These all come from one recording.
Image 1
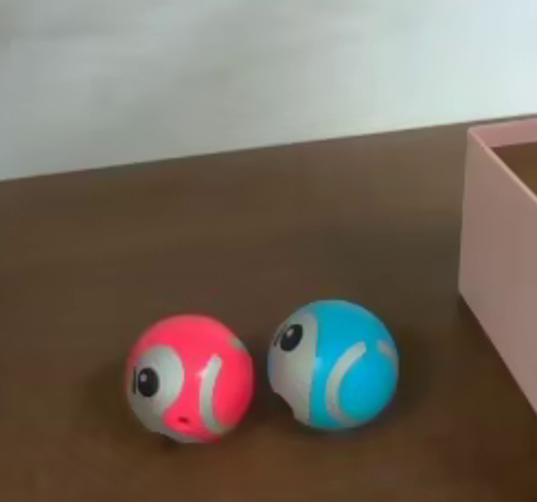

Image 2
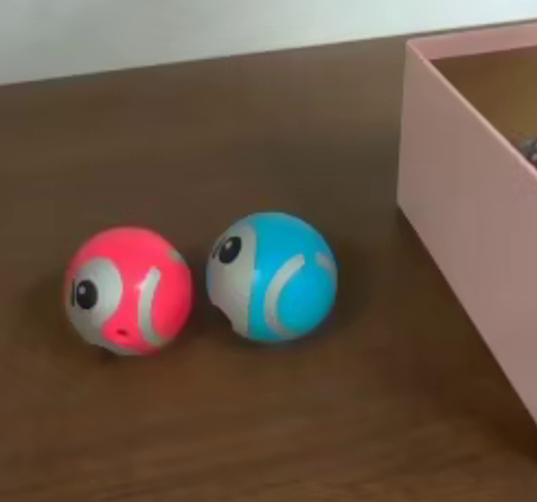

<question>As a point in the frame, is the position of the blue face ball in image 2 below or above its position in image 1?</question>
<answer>above</answer>
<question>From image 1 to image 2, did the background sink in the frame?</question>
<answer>no</answer>
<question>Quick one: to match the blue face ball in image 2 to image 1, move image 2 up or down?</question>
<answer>down</answer>
